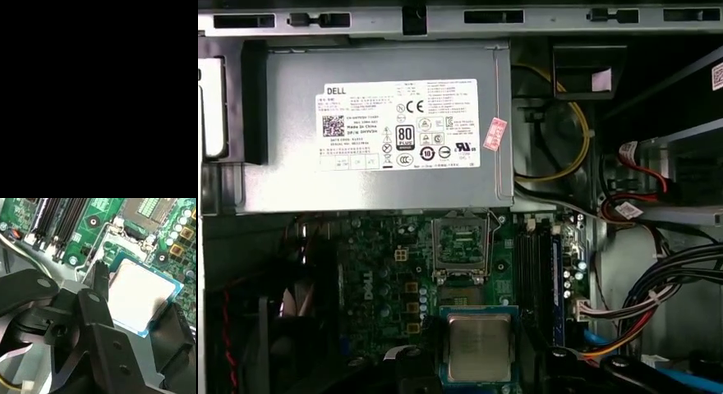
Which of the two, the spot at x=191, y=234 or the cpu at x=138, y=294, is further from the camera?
the spot at x=191, y=234
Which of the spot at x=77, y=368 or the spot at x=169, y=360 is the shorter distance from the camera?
the spot at x=77, y=368
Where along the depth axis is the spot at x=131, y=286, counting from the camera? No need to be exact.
approximately 15 cm
